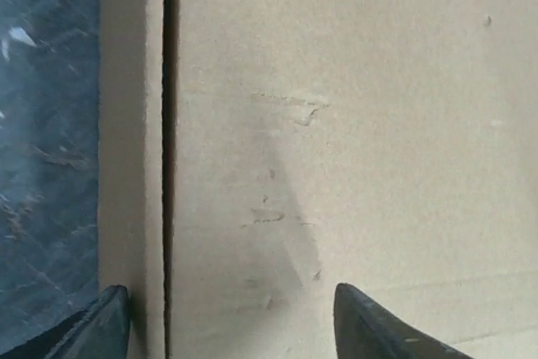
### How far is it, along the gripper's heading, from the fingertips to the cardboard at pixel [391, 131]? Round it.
It's 2 inches.

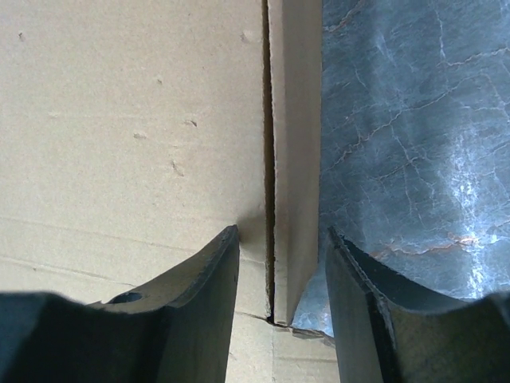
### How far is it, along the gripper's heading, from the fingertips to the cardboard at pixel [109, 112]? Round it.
It's 2 inches.

